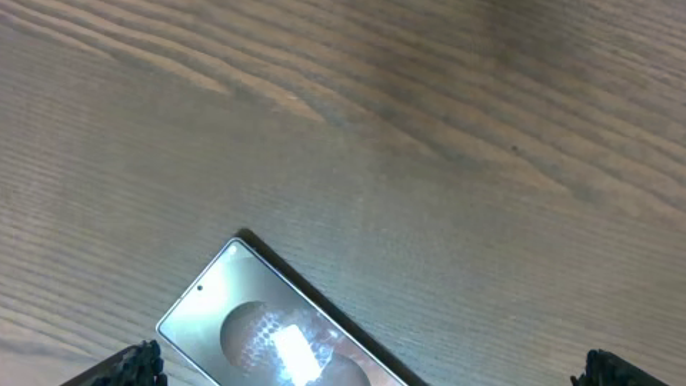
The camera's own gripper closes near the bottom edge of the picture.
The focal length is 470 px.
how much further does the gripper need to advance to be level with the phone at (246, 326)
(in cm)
14.8cm.
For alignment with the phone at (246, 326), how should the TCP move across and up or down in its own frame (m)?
Left by 0.081m, then down by 0.111m.
